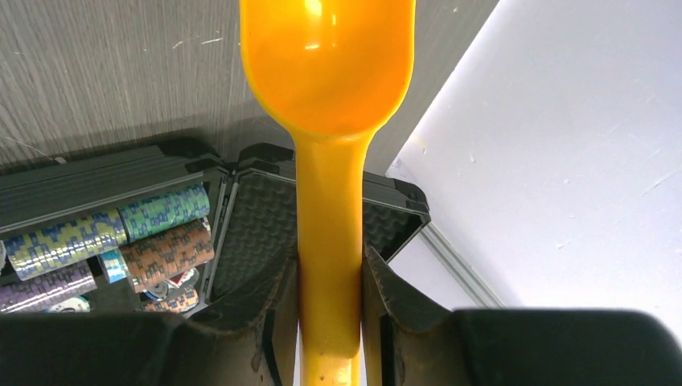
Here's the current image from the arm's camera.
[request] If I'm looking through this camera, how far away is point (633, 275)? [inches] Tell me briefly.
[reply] I'd estimate 20.7 in.
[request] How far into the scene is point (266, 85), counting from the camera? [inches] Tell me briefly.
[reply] 4.3 in, roughly.
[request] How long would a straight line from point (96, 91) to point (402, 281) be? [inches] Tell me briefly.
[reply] That's roughly 9.8 in.
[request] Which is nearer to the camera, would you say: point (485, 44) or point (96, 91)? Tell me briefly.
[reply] Point (96, 91), it seems.
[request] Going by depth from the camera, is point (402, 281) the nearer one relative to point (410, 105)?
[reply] yes
